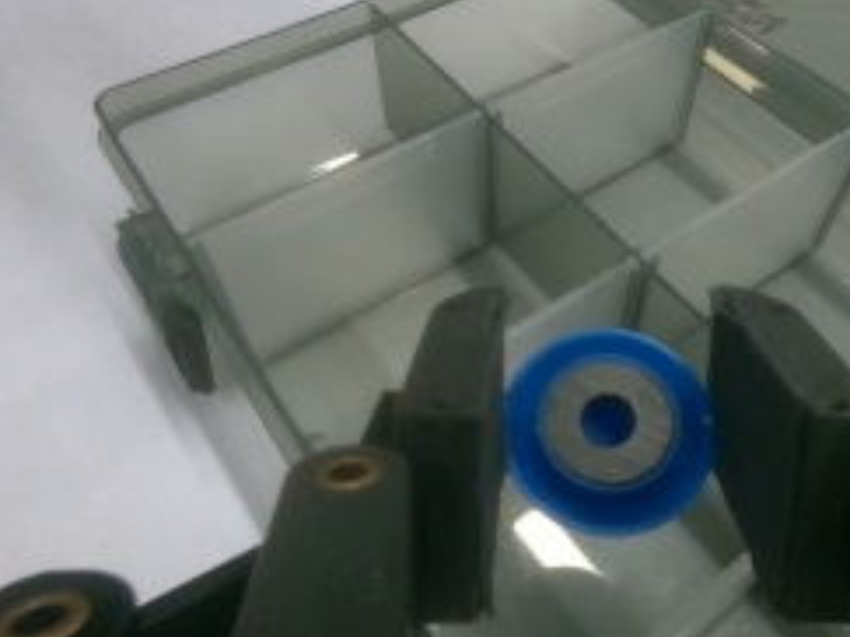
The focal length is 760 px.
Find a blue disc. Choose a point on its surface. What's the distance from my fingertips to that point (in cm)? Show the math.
Where the fingertips would meet: at (601, 341), depth ≈ 11.2 cm
Blue disc: at (606, 509), depth ≈ 8.8 cm
Ahead = object depth - fingertip depth = 8.8 - 11.2 = -2.4 cm
Right of the fingertips ≈ -0.1 cm
Down from the fingertips ≈ 1.8 cm
Total distance = √(ahead² + right² + down²) = √((-2.4)² + (-0.1)² + 1.8²) = 3.0 cm
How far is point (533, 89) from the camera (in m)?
0.162
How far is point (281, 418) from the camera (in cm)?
9.8
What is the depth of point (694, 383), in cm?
9.0
